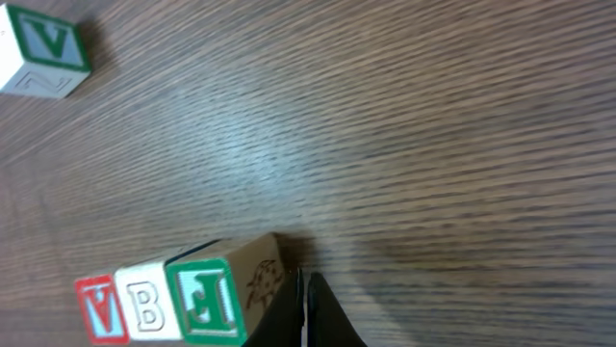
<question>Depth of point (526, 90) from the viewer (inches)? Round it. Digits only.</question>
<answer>3</answer>
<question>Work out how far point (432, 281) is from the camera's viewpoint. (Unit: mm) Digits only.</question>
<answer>102</answer>
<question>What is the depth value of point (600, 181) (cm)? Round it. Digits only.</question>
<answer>8</answer>
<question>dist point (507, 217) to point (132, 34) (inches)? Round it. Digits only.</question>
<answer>7</answer>
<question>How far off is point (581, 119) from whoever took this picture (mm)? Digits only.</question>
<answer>81</answer>
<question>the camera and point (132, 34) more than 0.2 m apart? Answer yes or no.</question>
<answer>no</answer>
